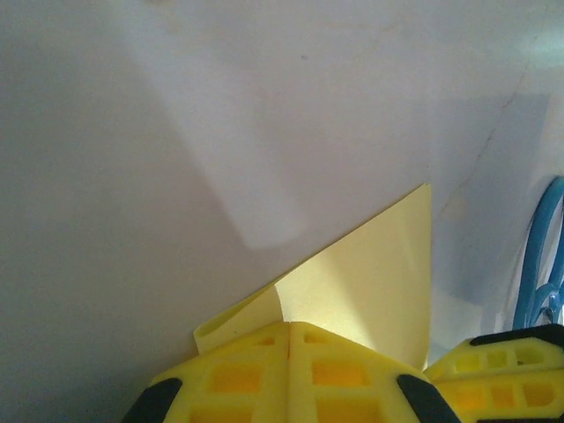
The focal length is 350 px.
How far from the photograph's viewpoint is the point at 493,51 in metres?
0.136

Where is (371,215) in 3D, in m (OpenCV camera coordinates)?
(0.027, 0.001, 0.107)

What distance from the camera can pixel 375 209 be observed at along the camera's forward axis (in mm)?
107

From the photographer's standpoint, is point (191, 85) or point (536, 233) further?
point (536, 233)

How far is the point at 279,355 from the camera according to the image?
71 millimetres

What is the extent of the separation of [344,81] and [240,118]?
0.105 ft

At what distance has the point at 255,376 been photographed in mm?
70

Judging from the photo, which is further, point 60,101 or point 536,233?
point 536,233

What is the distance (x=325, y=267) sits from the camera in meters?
0.097

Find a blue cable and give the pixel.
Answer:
[538,265]

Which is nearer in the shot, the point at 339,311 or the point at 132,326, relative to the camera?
the point at 132,326

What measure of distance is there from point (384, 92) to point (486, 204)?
0.104 metres

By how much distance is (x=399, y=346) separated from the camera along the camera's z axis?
0.139 metres

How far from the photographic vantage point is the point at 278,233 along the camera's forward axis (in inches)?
3.28

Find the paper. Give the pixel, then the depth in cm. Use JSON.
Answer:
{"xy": [370, 274], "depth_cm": 11.3}

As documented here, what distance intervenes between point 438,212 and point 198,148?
0.343ft

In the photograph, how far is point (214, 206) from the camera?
70 mm

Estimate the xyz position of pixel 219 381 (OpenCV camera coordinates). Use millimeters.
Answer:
(-13, 35, 71)

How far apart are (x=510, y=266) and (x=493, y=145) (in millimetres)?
101
